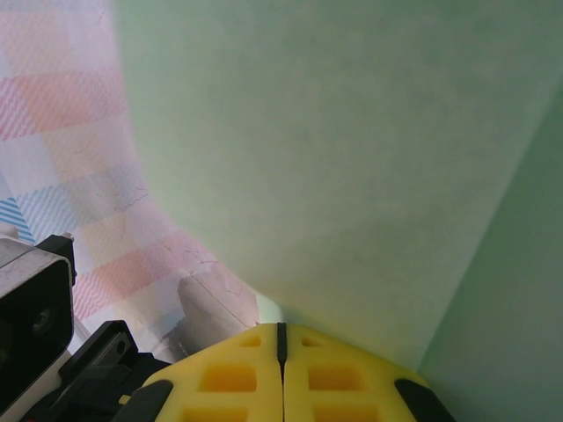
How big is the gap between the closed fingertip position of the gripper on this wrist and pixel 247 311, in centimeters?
1.8

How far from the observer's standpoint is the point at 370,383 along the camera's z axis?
0.202 ft

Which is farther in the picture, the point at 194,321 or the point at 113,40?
the point at 194,321

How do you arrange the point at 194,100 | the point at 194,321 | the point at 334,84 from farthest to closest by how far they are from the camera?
the point at 194,321 > the point at 194,100 > the point at 334,84

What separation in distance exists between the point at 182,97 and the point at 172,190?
0.035m

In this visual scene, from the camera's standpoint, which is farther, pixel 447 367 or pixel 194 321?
pixel 194 321

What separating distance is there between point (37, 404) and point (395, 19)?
17.0 centimetres

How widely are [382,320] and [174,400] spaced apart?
0.131 feet

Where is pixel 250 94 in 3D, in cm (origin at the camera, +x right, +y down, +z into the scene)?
(-0.5, -2.4, 7.0)

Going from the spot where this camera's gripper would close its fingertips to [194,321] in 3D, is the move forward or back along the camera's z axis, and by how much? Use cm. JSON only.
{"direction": "forward", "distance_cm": 5.3}

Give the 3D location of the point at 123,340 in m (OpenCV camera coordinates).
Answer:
(-0.076, 0.064, 0.170)

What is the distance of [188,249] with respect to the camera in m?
0.121

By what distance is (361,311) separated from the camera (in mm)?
70

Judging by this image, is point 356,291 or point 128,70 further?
point 128,70

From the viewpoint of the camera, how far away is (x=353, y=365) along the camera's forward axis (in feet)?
0.225

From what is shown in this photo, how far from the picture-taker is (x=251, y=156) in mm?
77

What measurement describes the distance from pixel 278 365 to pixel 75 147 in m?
0.163

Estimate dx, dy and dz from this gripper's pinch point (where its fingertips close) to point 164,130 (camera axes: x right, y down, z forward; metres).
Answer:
(-0.034, -0.059, 0.008)

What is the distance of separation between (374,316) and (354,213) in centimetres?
2.2

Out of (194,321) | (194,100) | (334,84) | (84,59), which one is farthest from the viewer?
(194,321)

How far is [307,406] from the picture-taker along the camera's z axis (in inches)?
2.18

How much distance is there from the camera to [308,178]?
0.067m

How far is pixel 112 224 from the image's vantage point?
0.181m

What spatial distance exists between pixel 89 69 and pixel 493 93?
0.430ft

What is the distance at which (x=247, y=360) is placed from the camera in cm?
7.0

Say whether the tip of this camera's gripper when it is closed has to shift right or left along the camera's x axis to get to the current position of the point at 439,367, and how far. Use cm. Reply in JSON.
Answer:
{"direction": "right", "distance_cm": 2.8}

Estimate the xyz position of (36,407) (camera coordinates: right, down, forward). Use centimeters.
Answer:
(-9.1, 7.4, 12.9)
